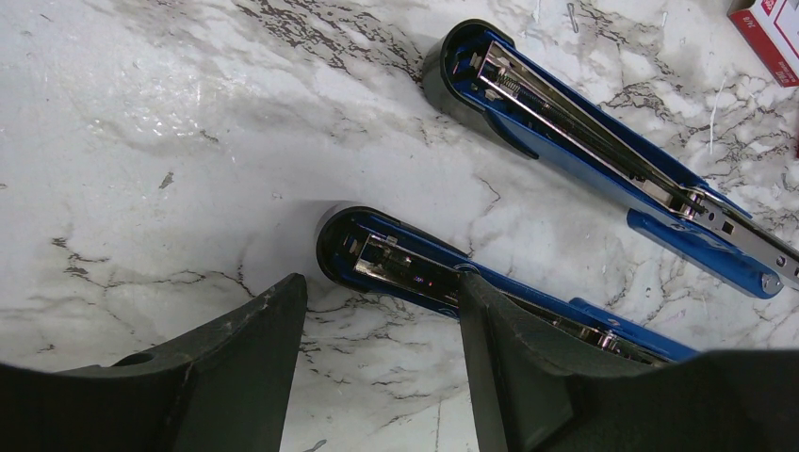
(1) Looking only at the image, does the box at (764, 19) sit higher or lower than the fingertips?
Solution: higher
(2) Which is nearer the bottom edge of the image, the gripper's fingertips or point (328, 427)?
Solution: point (328, 427)
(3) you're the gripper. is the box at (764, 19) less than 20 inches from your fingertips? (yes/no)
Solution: yes
